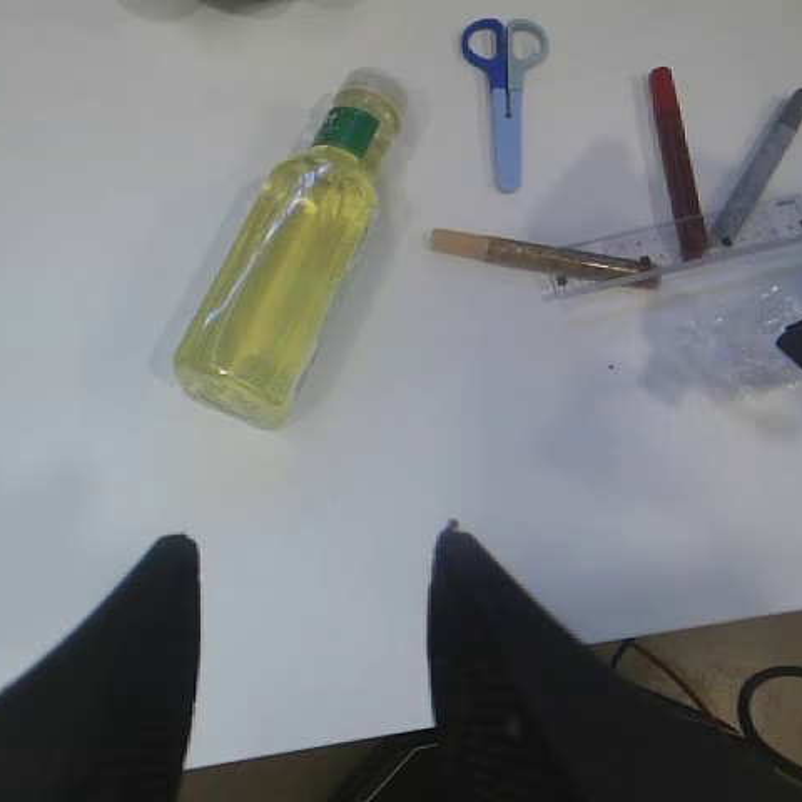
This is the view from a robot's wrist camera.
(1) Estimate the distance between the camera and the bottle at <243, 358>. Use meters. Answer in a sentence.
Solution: That's 0.38 m.
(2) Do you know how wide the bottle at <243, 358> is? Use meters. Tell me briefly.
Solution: Something like 0.06 m.
